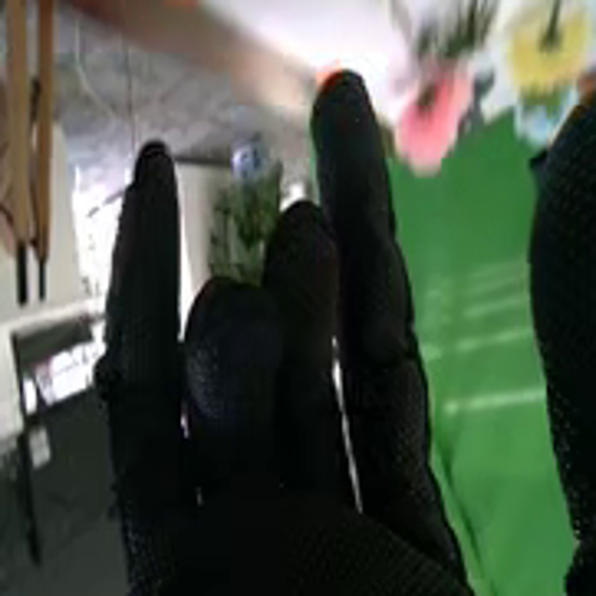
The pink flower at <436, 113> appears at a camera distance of 240 millimetres.
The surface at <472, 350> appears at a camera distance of 1324 millimetres.
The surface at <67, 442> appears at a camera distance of 641 millimetres.
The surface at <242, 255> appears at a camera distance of 2809 millimetres.
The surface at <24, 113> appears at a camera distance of 698 millimetres.
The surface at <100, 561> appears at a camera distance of 660 millimetres.
